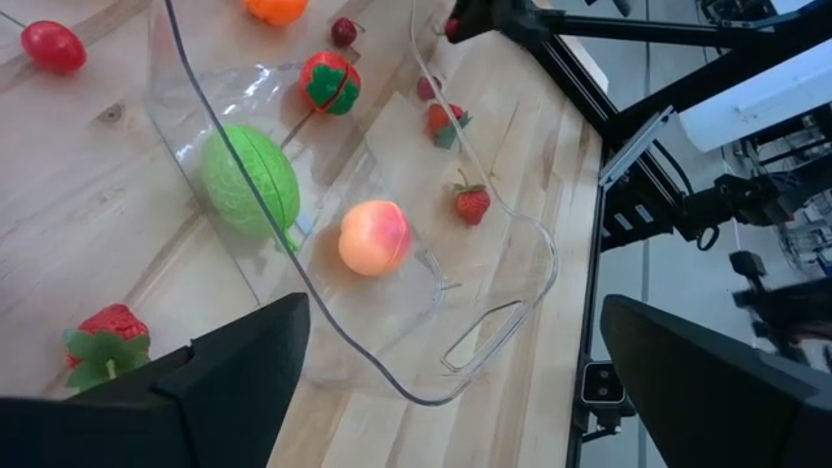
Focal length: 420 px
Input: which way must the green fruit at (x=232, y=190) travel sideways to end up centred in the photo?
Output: Right
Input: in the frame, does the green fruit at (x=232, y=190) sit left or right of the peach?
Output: Left
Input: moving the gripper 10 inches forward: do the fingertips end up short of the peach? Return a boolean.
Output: False
